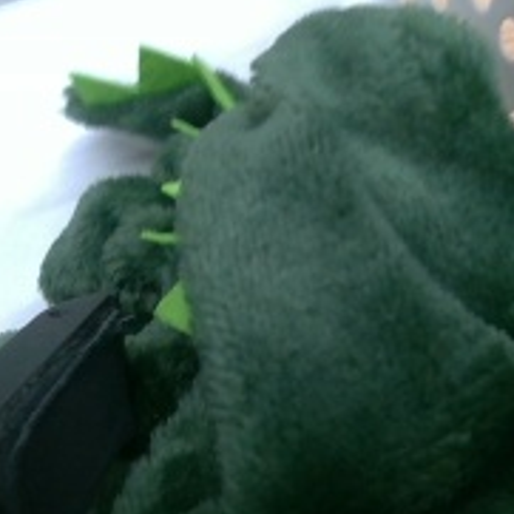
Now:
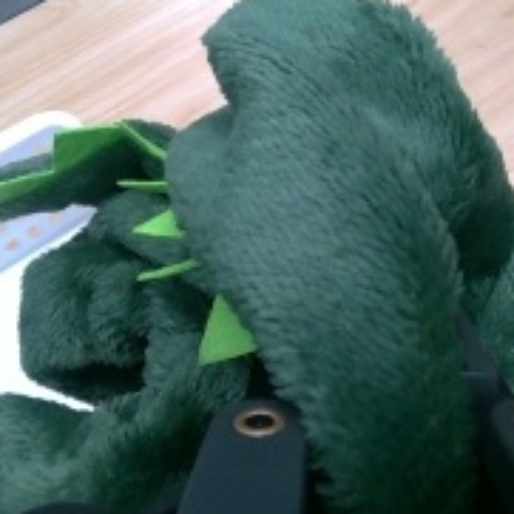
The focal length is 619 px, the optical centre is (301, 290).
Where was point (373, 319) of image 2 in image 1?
moved
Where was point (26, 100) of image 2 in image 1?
out of view
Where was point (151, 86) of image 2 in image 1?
out of view
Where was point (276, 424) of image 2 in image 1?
on the gripper
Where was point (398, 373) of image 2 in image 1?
moved
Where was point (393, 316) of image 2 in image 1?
moved
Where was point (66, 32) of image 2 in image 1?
out of view
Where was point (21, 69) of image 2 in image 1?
out of view
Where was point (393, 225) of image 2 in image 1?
moved
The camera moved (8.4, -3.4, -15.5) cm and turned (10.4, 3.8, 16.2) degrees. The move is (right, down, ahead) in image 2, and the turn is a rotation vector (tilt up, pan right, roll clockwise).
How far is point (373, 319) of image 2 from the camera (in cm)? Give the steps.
Match in image 1: it moved, so can't triangulate
Depth ≈ 7.1 cm
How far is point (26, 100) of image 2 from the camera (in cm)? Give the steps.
Match in image 1: out of view, so can't triangulate
Depth ≈ 42.0 cm
